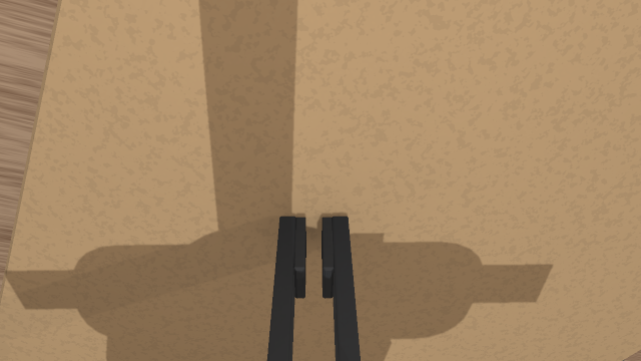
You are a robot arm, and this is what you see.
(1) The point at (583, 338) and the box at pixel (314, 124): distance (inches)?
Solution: around 4.3 in
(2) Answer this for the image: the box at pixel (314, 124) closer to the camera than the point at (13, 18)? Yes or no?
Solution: yes
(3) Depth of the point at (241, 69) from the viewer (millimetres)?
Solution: around 82 mm
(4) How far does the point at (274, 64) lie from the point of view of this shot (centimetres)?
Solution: around 8.2 cm
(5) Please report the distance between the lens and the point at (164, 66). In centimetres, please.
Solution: around 8.2 cm
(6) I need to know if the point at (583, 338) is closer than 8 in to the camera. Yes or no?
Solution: yes
